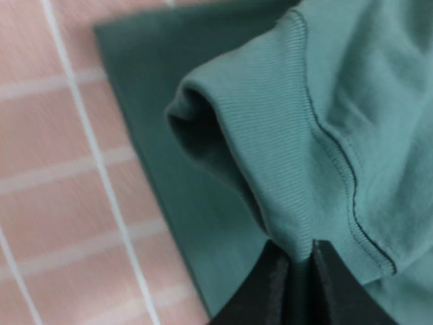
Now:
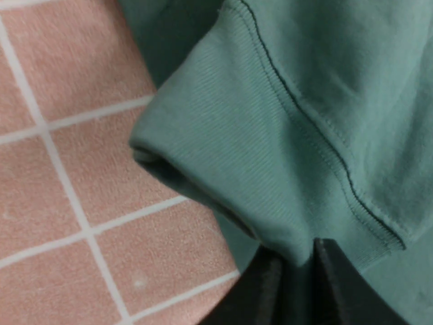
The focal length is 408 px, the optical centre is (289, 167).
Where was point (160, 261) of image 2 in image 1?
out of view
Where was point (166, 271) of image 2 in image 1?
out of view
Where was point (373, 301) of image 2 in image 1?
on the gripper
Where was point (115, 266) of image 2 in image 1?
out of view
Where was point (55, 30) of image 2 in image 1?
out of view
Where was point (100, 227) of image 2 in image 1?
out of view
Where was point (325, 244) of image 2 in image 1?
on the gripper
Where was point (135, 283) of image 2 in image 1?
out of view
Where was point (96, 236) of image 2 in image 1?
out of view
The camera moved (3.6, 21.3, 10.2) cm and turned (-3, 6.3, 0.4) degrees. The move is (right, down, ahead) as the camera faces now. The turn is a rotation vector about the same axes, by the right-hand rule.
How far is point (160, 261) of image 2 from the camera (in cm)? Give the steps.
In image 1: out of view, so can't triangulate
Depth ≈ 15.6 cm
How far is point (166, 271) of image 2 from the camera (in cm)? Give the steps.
In image 1: out of view, so can't triangulate
Depth ≈ 15.8 cm
